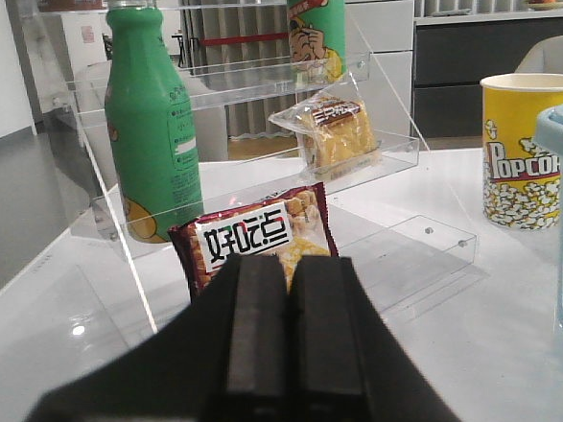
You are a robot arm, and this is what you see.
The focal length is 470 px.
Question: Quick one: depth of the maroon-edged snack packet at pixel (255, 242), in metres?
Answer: 0.372 metres

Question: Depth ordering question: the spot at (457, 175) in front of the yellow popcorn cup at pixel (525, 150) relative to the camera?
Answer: no

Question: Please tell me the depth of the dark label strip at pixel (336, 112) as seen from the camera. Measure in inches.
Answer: 18.5 inches

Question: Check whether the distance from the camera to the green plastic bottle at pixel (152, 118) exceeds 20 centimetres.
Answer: yes

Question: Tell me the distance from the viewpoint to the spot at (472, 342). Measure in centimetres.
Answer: 39.8 centimetres

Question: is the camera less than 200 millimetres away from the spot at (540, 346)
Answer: no

